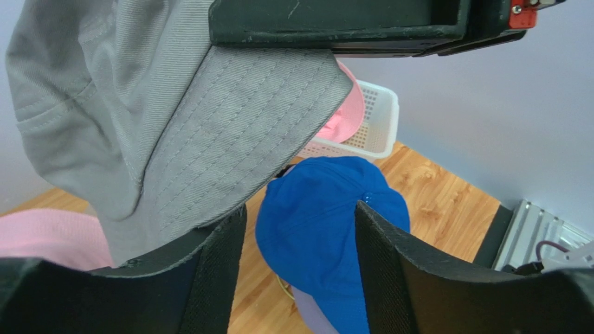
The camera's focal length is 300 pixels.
<question>Which direction should the grey hat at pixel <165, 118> be pushed, toward the camera or away from the camera, so it ends up the same distance from the lens as the blue cap at pixel <306, 216>?
A: away from the camera B: toward the camera</question>
<answer>A: away from the camera</answer>
<question>Scanning the image right to left, which of the grey hat or the blue cap at pixel <306, 216> would the arm reach last?
A: the grey hat B: the blue cap</question>
<answer>A: the grey hat</answer>
<question>Is the claim 'the grey hat is not on the right side of the photo' correct?
A: no B: yes</question>
<answer>B: yes</answer>
<question>Scanning the photo from top to bottom, which of the grey hat or the blue cap at pixel <306, 216> would you reach last?
A: the blue cap B: the grey hat</question>
<answer>A: the blue cap</answer>
<question>Would the blue cap at pixel <306, 216> need a longer hook than the grey hat to pull it in to the camera?
A: yes B: no</question>
<answer>A: yes</answer>
<question>Would the grey hat have a smaller row number than the blue cap at pixel <306, 216> in an image array where row 0 is the top?
A: no B: yes</question>
<answer>B: yes</answer>
